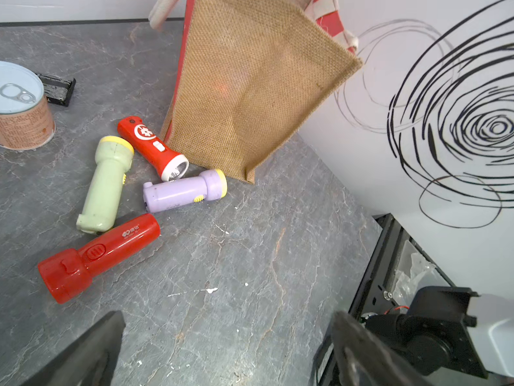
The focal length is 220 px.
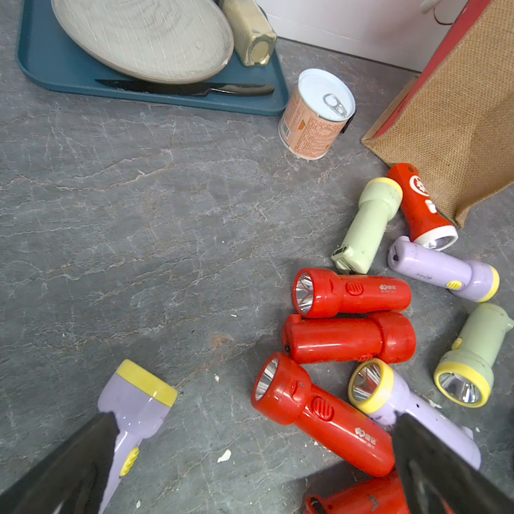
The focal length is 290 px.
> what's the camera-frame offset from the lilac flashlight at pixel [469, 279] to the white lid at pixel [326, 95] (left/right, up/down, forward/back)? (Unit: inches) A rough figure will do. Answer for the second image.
6 in left, 8 in up, 0 in forward.
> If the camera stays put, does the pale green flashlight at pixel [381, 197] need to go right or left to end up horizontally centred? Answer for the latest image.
Left.
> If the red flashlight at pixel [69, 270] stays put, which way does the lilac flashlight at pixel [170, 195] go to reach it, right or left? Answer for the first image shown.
Left.
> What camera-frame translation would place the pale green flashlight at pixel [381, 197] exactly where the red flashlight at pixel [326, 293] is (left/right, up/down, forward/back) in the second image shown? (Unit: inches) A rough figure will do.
3 in left, 4 in down, 3 in back.
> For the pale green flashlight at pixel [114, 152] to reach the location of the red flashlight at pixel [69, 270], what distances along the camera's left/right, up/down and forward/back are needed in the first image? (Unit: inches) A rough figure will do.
0 in left, 5 in down, 3 in back.
